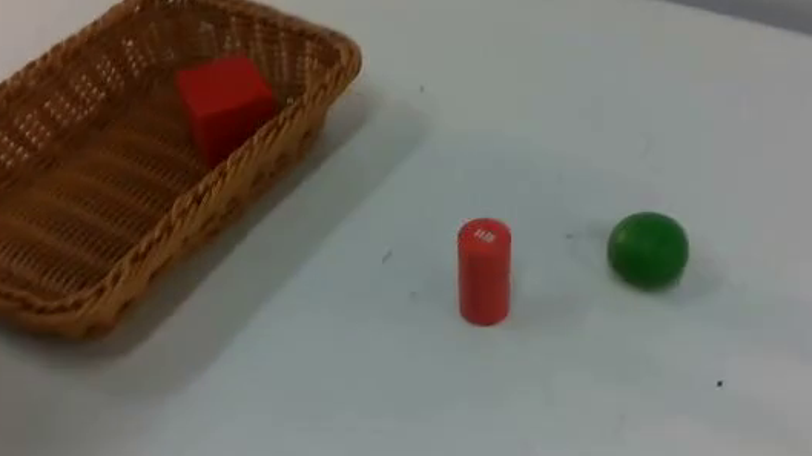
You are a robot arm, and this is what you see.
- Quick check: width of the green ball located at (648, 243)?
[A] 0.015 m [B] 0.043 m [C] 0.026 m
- [B]
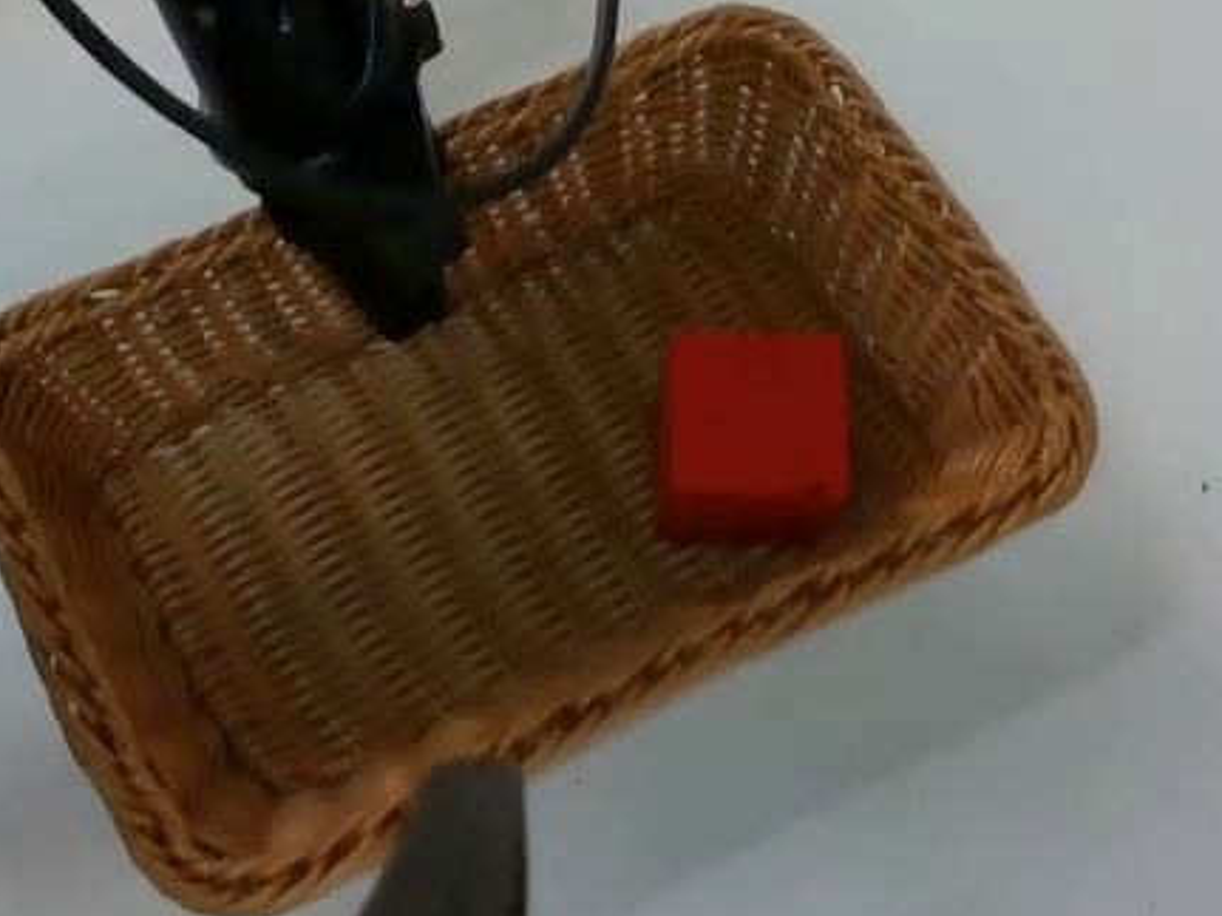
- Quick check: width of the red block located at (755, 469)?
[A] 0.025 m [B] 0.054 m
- [B]
